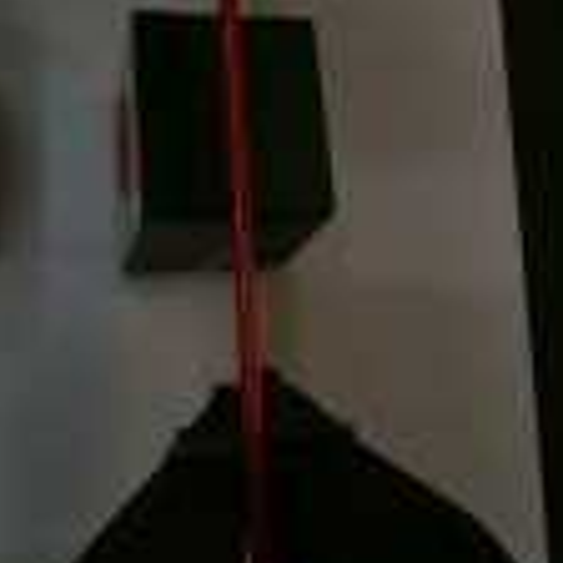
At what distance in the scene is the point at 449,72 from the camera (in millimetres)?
220

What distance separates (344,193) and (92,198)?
0.065m

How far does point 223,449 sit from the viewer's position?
111 millimetres

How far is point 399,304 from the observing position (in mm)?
205

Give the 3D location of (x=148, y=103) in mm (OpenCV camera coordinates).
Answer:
(-27, -27, 155)

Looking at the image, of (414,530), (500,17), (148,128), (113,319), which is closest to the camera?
(414,530)

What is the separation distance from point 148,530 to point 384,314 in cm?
12.1

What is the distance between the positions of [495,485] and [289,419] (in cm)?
10.4

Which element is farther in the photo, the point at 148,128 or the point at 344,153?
the point at 344,153

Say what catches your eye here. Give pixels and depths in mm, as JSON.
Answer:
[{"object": "end block", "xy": [284, 123], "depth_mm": 160}]

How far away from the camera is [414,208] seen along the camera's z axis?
8.28 inches

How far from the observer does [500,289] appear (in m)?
0.214

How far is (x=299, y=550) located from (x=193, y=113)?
0.079m

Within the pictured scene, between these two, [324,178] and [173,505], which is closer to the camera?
[173,505]

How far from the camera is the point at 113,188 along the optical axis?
0.188 metres

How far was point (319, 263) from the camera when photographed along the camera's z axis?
0.656ft

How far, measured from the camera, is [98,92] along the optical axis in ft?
0.626

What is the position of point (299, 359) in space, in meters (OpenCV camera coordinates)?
(0.004, 0.015, 0.194)
